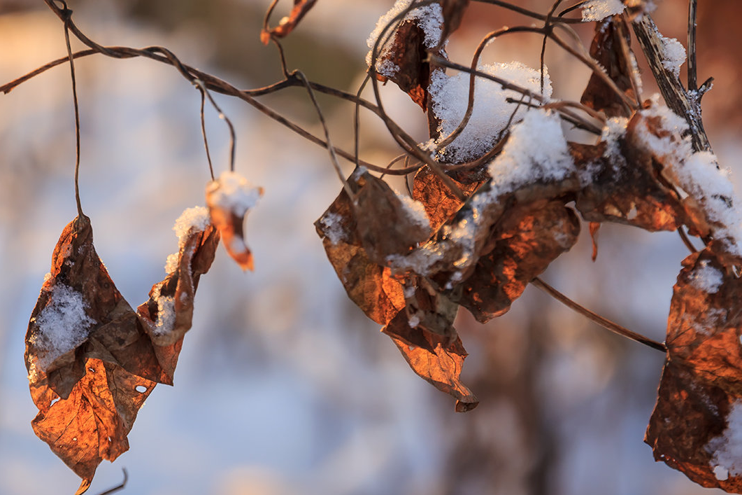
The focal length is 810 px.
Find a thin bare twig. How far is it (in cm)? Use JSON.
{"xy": [596, 317], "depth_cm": 18.8}
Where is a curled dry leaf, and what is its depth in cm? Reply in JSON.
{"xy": [98, 349], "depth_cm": 18.5}
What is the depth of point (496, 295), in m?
0.171
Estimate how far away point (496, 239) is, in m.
0.171
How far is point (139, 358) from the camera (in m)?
0.185
